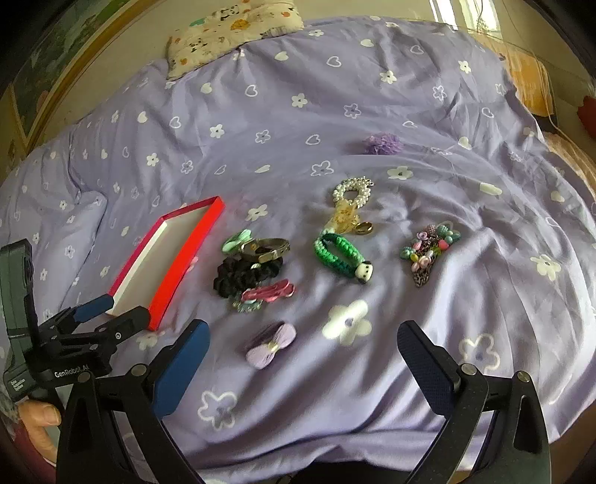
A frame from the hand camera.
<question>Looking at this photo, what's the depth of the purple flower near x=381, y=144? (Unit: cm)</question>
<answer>Approx. 37.8 centimetres</answer>
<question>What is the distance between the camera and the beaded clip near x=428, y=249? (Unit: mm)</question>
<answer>Approx. 218 millimetres</answer>
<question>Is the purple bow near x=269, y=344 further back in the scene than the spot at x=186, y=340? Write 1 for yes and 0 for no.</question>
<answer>1</answer>
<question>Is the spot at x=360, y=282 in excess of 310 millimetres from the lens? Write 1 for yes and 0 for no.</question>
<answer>0</answer>
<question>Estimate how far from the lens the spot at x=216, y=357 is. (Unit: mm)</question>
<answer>Approx. 194 millimetres</answer>
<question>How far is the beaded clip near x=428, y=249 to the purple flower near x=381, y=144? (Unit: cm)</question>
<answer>Approx. 25.7 centimetres</answer>
